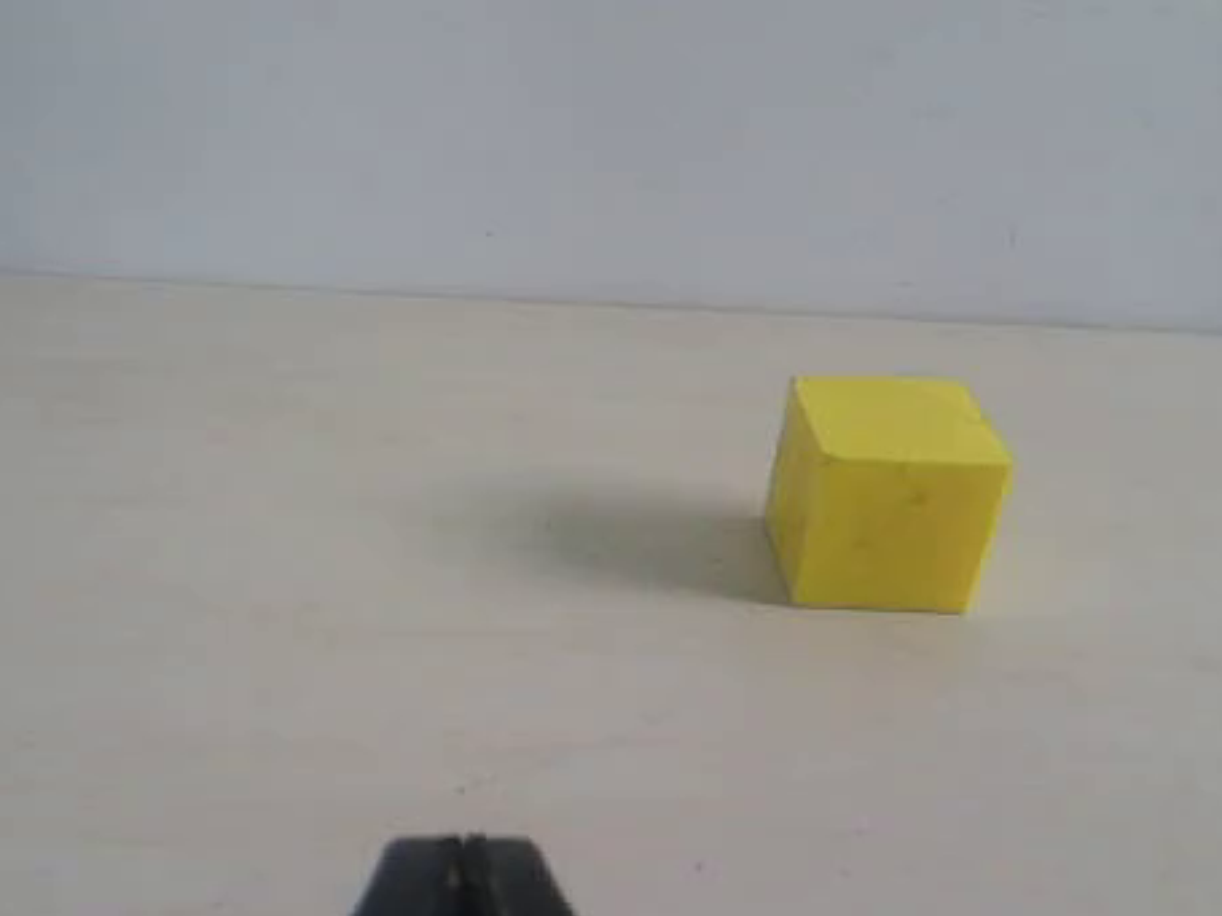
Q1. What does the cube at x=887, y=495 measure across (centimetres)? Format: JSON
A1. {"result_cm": 8.2}

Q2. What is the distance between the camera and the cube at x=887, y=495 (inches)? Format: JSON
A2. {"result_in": 16.8}

